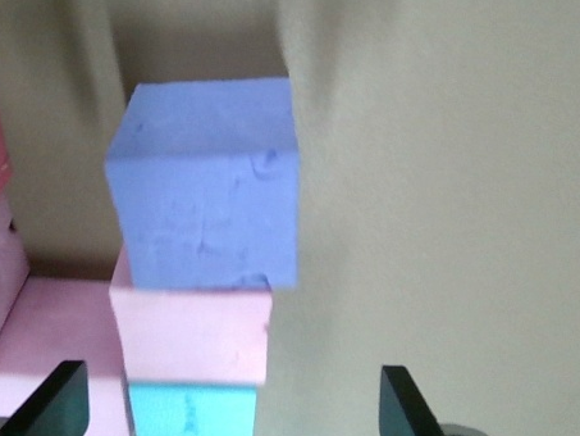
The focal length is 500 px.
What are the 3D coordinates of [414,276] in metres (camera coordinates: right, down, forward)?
(0.067, 0.031, 0.271)

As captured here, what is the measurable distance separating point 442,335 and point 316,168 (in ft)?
0.478

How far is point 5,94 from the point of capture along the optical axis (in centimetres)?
19.3

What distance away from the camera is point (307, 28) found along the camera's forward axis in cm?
18.5

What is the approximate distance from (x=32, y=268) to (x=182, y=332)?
4.16 inches

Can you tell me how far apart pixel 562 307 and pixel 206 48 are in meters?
0.247

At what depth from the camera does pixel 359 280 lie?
0.271m

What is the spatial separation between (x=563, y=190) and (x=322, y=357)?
0.165 meters

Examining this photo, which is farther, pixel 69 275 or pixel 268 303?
pixel 69 275

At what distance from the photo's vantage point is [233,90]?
0.189 metres

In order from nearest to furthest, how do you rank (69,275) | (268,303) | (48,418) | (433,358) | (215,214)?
1. (48,418)
2. (215,214)
3. (268,303)
4. (69,275)
5. (433,358)

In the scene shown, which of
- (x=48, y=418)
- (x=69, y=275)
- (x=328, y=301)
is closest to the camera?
(x=48, y=418)

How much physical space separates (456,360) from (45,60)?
28.5cm

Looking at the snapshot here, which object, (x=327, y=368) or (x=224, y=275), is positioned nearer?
(x=224, y=275)

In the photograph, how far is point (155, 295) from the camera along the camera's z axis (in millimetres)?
187

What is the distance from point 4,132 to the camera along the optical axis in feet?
0.668

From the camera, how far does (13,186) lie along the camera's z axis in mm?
220

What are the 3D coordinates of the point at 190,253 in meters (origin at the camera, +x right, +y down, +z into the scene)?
(-0.035, 0.012, 0.173)

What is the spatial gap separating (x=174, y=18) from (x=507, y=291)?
22.5 cm

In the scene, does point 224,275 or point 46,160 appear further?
point 46,160

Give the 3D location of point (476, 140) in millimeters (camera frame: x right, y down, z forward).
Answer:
(82, -34, 220)

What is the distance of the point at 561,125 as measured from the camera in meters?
0.218

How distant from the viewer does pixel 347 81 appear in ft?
0.654
